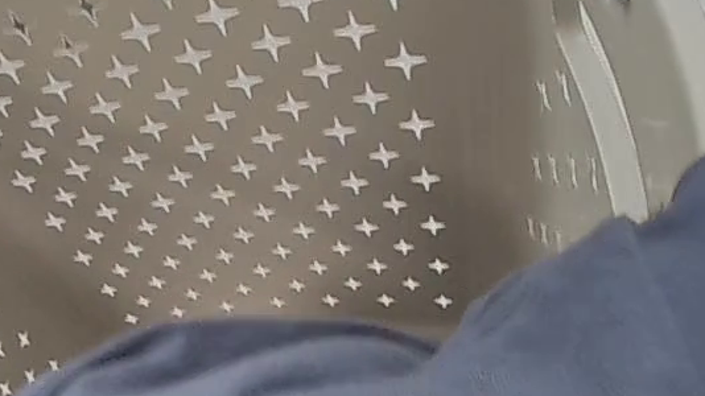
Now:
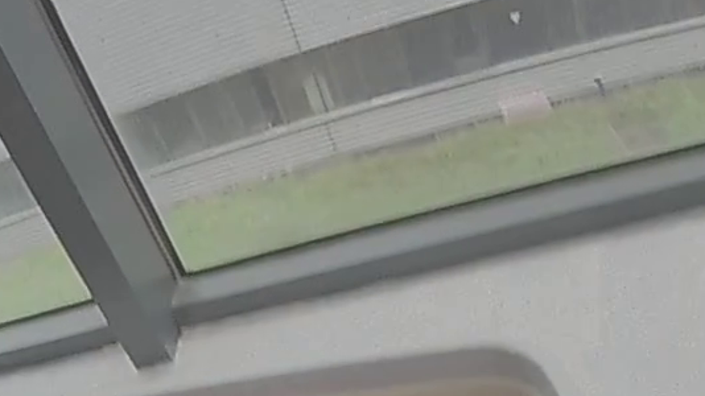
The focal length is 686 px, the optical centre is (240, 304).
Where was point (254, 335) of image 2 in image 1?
hidden
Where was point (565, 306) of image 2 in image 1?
out of view
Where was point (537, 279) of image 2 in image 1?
out of view
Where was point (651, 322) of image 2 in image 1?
hidden
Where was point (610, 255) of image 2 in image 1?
out of view
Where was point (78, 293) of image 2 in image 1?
out of view
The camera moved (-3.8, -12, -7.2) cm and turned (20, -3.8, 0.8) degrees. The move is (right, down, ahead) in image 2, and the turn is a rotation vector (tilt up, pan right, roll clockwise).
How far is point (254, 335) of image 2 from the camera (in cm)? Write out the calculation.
In image 1: hidden, so can't triangulate
Depth ≈ 102.2 cm
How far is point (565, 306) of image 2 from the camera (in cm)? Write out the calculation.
In image 1: out of view, so can't triangulate
Depth ≈ 82.0 cm
